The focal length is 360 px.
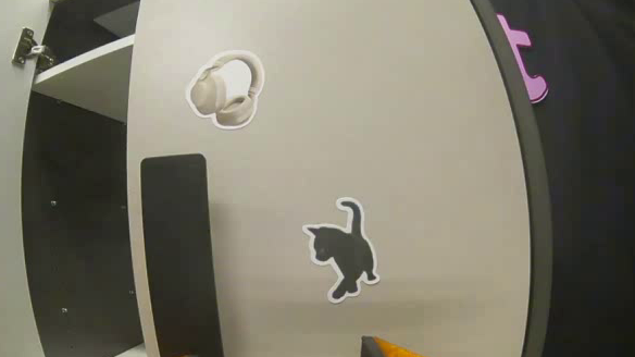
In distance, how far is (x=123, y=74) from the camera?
0.358 m

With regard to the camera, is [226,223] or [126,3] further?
[126,3]

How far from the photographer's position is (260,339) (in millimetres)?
193

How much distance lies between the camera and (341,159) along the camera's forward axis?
209mm

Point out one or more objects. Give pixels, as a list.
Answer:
- black vertical handle (182, 271)

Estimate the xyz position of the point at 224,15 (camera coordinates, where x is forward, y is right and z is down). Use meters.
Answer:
(0.224, -0.063, -0.137)

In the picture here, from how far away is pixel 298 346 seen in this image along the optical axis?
193 millimetres

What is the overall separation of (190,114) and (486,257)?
0.218 meters

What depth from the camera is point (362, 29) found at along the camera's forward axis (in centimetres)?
22.3

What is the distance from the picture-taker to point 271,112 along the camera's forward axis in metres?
0.213

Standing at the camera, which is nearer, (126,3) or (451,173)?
(451,173)

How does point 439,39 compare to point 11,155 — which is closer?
point 439,39

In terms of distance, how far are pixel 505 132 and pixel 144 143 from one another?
0.243 metres

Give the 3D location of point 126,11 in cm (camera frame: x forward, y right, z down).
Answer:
(41.6, -27.6, -29.9)

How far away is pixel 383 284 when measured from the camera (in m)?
0.199

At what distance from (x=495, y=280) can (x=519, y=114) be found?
0.128 metres

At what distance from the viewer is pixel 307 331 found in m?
0.194

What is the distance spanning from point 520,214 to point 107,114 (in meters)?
0.552
